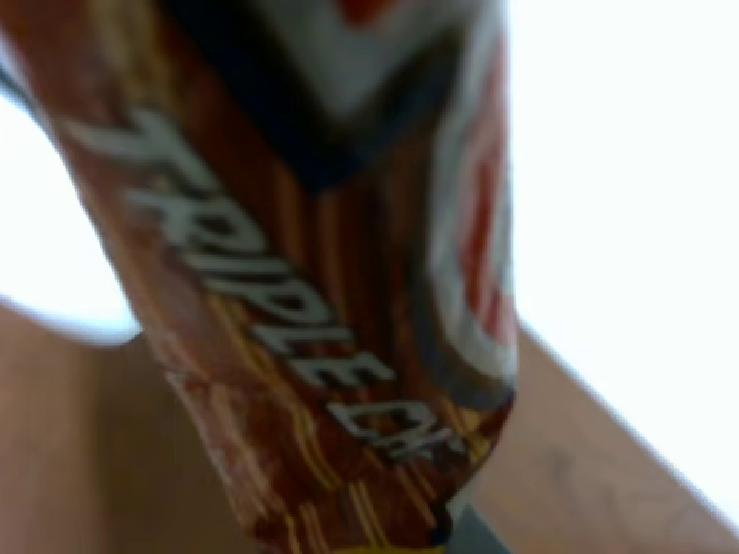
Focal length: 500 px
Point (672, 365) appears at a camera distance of 336 mm.
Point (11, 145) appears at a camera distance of 161 mm.
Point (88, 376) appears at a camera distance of 164 mm.
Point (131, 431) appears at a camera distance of 169 mm.
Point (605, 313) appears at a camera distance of 314 mm.
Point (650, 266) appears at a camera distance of 273 mm.
